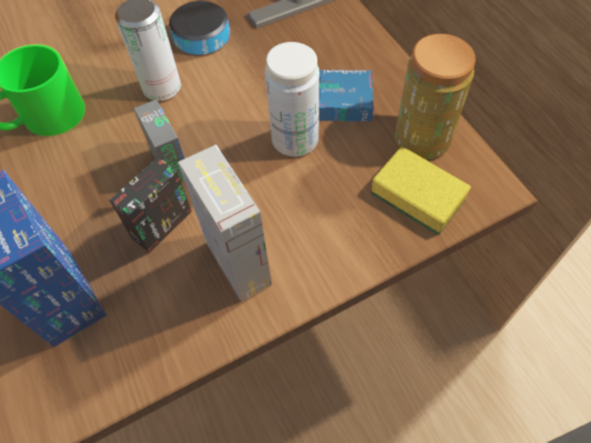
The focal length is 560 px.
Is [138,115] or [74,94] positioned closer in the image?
[138,115]

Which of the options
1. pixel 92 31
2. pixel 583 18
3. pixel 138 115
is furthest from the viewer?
pixel 92 31

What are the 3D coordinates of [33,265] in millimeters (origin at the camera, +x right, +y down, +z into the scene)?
(-227, 38, 502)

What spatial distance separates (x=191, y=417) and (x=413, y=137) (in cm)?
86.7

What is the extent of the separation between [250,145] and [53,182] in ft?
0.832

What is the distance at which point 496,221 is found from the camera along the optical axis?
68.1 cm

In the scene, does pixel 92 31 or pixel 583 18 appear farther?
pixel 92 31

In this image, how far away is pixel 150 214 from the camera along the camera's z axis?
0.629 metres

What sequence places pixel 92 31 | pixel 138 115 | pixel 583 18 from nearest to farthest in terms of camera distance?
pixel 138 115 → pixel 583 18 → pixel 92 31

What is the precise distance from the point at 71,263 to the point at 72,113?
24.7cm

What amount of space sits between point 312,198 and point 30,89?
1.197ft

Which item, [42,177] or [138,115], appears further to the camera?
[42,177]

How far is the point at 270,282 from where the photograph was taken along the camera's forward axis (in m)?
0.639

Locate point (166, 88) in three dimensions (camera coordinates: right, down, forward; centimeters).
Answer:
(-17.4, -18.1, 77.3)

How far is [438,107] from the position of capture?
2.095 ft

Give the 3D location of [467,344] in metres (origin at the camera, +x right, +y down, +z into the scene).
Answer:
(0.409, 0.292, 1.321)

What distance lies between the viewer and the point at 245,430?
1.242m

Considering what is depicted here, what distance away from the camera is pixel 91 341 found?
62.1 cm

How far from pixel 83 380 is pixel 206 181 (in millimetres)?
257

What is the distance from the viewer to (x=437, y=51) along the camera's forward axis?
621 millimetres

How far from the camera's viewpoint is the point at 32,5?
0.902 metres

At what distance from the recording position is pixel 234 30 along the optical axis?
2.831ft

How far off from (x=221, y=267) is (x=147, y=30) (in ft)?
0.982
